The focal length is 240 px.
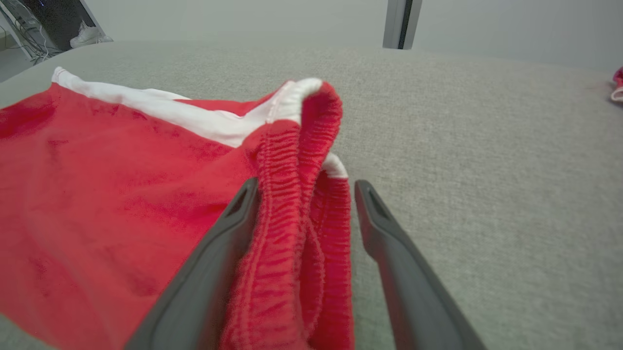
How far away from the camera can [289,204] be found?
8.5 centimetres

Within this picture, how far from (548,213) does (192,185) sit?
0.187 metres

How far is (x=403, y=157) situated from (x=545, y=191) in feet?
0.251

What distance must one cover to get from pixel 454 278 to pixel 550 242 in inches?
2.08

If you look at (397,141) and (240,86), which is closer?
(397,141)

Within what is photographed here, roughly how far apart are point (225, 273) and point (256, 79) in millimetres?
204

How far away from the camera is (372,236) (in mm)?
82

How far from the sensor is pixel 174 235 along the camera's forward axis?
119mm

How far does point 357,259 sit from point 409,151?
78 mm

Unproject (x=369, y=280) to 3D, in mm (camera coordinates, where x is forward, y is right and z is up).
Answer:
(106, 26, -49)

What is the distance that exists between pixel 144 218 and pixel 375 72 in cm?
21.9

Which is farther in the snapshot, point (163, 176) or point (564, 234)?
point (163, 176)

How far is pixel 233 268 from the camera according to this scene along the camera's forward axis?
74mm

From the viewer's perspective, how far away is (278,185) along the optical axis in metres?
0.089

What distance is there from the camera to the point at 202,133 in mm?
154

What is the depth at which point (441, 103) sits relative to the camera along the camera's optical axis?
0.183m

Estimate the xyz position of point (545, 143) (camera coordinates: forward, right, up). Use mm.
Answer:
(148, 152, 18)

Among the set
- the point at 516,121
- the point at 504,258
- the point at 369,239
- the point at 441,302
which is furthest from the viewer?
the point at 516,121

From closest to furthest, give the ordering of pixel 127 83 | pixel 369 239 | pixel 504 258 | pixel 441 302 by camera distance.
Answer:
pixel 441 302, pixel 369 239, pixel 504 258, pixel 127 83

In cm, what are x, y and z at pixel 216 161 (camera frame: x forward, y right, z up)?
(14.0, -5.6, 0.6)

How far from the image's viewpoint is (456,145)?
151 mm

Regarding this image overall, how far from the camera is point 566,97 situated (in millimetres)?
184
